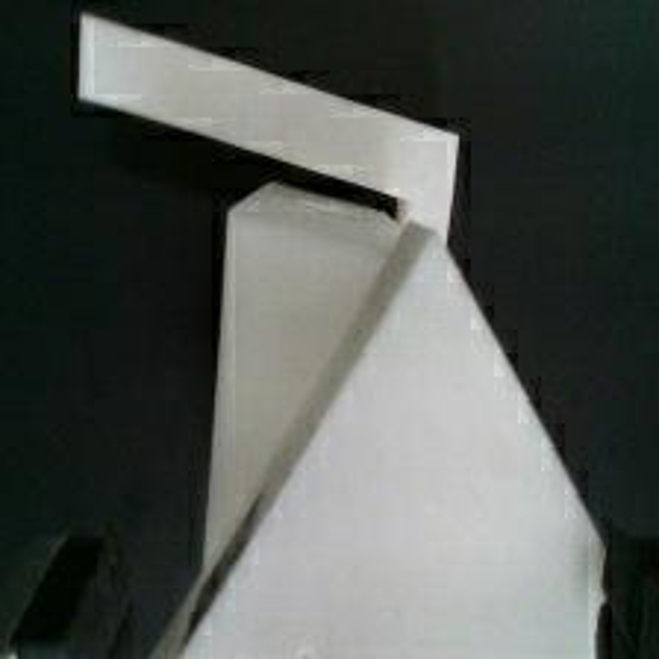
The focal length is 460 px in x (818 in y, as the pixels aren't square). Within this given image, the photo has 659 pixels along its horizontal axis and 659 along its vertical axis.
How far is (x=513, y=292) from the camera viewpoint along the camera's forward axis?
251 millimetres

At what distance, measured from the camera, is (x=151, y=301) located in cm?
24.4

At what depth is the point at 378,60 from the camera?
23.6 cm

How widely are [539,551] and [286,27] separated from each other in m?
0.191

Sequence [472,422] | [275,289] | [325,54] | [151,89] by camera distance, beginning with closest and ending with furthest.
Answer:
[472,422]
[275,289]
[151,89]
[325,54]

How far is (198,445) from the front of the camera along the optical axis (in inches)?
9.96

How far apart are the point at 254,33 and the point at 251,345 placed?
14.9 cm

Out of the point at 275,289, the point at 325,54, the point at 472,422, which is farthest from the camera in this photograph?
the point at 325,54

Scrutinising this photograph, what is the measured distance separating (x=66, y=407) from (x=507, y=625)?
0.238 metres

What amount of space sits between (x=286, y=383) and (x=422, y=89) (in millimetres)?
157

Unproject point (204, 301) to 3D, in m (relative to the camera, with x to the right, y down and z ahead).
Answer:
(-0.068, -0.007, 0.245)

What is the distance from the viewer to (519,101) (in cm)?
24.0

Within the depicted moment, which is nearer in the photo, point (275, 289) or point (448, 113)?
point (275, 289)

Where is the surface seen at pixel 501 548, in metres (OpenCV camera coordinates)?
(0.031, 0.023, 0.086)

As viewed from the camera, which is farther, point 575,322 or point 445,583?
point 575,322

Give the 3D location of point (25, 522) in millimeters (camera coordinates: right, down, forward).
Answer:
(-168, 61, 253)

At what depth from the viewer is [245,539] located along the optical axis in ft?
0.294

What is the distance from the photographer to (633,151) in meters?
0.245

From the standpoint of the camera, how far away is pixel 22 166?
23.4 centimetres

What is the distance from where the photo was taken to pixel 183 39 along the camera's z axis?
23.1 centimetres

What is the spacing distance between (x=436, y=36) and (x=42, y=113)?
198 millimetres
